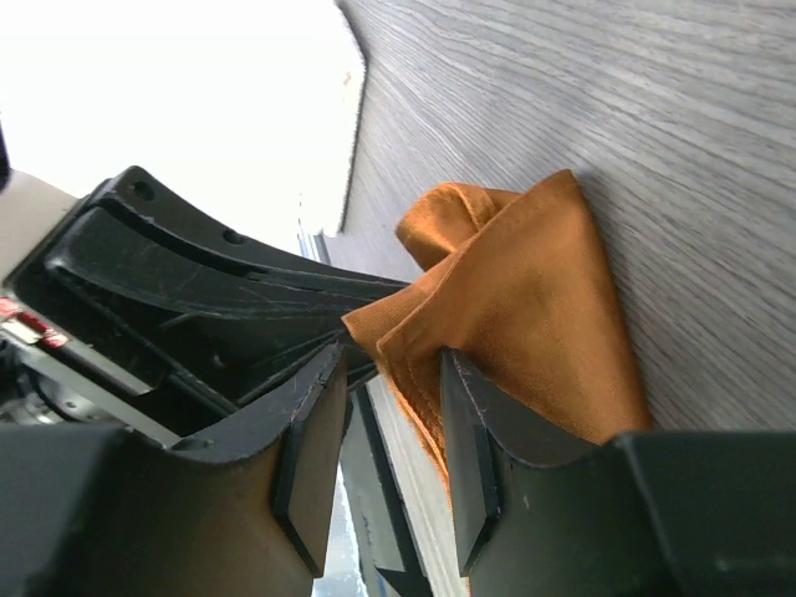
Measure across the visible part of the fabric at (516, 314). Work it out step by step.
Physical size ≈ 7.2 cm
Endpoints: (371, 354), (613, 288)
Apparent size = √((613 - 371)² + (354 - 288)²) = 251 px
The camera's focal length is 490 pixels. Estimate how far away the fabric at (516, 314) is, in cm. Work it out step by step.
Depth = focal length × physical size / apparent size = 490 × 7.2 / 251 = 14.1 cm
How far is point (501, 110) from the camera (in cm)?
19.8
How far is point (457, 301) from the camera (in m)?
0.14
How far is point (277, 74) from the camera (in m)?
0.63
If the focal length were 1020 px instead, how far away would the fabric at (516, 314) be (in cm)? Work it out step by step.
Depth = focal length × physical size / apparent size = 1020 × 7.2 / 251 = 29.3 cm
